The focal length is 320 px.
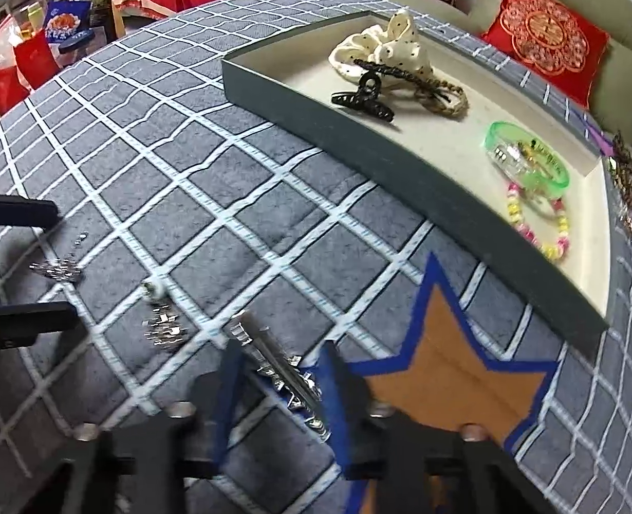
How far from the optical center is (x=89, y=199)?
152 mm

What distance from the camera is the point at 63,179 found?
0.519 ft

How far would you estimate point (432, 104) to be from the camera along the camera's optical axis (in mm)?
215

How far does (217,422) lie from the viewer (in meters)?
0.072

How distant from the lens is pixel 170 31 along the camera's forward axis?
277 mm

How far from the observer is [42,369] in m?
0.103

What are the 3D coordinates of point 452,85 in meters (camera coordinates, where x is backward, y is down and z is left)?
(-0.237, -0.155, -0.128)

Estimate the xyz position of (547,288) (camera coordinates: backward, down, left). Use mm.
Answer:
(-135, 15, -125)

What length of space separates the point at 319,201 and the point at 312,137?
0.045 m

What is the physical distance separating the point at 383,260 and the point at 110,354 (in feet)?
0.447

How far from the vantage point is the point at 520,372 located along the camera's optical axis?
0.435ft

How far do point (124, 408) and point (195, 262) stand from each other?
7.5cm

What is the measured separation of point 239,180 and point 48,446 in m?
0.174

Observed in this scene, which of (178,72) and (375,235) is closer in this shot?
(375,235)

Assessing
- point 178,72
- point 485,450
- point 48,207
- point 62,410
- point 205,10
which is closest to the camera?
point 485,450

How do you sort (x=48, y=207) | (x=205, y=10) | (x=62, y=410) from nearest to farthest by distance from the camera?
(x=62, y=410) → (x=48, y=207) → (x=205, y=10)

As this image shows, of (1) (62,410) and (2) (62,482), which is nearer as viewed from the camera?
(2) (62,482)

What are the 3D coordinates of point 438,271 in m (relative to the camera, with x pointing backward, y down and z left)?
(-0.153, 0.007, -0.063)

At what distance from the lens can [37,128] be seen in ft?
0.604

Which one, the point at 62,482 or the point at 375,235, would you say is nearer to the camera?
the point at 62,482

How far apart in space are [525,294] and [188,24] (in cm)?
42.9

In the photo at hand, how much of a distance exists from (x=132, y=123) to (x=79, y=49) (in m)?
0.572

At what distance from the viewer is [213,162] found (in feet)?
0.566
